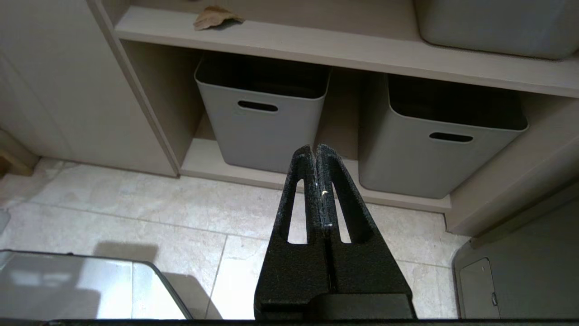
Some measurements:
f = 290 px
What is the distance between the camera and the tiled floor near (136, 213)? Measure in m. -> Roughly 0.737 meters.
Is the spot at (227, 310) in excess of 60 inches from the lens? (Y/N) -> N
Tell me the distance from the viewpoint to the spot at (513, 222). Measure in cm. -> Depth: 54.8 centimeters.
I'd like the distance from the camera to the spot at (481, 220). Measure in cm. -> Its depth is about 66.6 centimeters.
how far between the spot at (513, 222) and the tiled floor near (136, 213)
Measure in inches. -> ~33.1 inches
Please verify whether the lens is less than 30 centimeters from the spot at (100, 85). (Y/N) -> N
